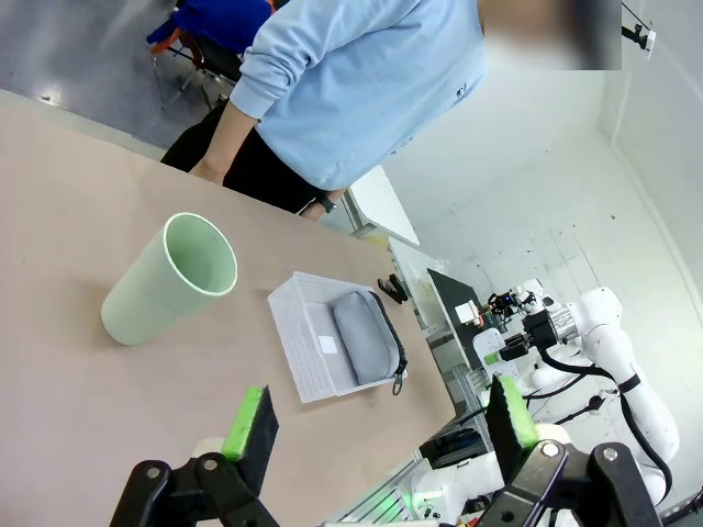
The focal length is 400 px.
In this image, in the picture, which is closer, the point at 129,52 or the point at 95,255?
the point at 95,255

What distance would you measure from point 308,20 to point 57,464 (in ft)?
2.257

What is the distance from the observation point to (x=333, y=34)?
1.921 feet

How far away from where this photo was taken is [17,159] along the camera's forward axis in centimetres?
34.5

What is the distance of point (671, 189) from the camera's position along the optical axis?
2.300 m

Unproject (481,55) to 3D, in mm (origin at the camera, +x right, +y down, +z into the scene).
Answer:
(273, -451, 725)

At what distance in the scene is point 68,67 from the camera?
151.5 cm

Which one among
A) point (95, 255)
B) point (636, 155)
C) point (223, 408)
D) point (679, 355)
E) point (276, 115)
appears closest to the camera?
point (95, 255)

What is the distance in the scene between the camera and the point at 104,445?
1.036 feet

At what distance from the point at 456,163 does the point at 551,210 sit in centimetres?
100.5

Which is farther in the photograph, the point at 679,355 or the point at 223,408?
the point at 679,355

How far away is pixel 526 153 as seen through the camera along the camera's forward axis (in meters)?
3.080

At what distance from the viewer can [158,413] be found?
15.41 inches

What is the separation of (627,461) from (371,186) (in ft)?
5.097

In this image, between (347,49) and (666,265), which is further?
(666,265)

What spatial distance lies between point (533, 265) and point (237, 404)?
3114 millimetres

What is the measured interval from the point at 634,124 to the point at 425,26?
2.871 metres

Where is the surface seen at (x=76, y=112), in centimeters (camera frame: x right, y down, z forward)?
(-132.9, -75.7, 148.5)

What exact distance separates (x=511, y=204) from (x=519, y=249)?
416 mm

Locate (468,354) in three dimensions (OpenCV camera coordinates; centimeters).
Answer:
(56.7, 41.2, 185.7)

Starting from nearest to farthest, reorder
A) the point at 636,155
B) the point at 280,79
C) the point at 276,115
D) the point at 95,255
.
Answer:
the point at 95,255 → the point at 280,79 → the point at 276,115 → the point at 636,155

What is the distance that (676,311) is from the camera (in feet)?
7.757

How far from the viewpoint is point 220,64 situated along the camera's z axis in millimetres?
2240
